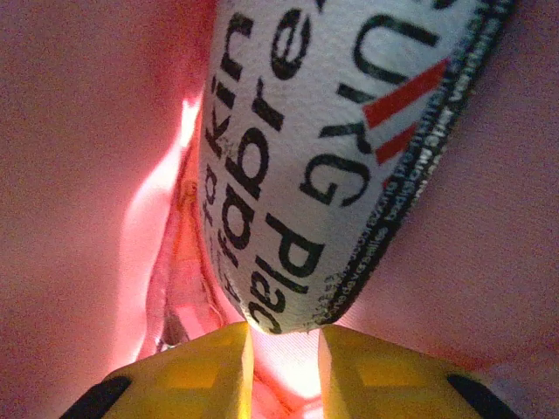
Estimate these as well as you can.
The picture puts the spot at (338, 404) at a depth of 6.1 centimeters.
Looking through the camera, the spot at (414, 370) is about 6.5 centimeters away.
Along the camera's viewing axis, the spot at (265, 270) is 7.2 centimeters out.
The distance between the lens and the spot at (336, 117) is 5.9 centimeters.
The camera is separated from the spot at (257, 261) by 7.2 centimeters.
